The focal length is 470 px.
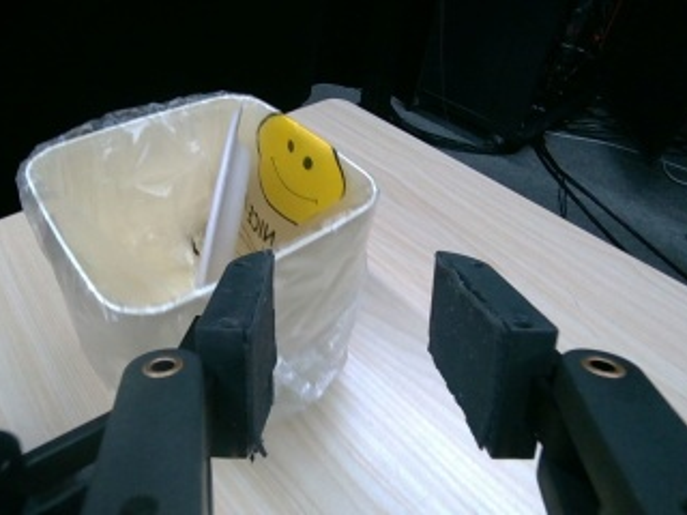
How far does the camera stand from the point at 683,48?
57.61 inches

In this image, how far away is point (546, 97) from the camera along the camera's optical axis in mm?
1749

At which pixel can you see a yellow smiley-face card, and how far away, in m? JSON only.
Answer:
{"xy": [295, 164], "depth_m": 0.300}

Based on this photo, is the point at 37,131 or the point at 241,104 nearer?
the point at 241,104

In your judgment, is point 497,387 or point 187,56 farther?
point 187,56

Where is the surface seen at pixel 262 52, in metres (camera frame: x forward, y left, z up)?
(1.373, 0.242, 0.611)

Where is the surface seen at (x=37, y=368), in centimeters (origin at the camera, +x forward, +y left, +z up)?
(31.7, 21.8, -7.9)

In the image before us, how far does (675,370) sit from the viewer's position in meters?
0.366

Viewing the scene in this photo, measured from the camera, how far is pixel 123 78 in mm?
1103

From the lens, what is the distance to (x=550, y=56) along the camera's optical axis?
1557mm

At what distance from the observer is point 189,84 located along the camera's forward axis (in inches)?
49.25

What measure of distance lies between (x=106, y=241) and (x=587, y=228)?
1.478 m

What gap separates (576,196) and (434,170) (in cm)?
126.0

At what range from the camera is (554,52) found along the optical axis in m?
1.610

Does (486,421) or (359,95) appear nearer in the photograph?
(486,421)

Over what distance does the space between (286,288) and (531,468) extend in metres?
0.201

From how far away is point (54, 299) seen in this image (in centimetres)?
36.0

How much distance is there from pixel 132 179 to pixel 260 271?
0.254m
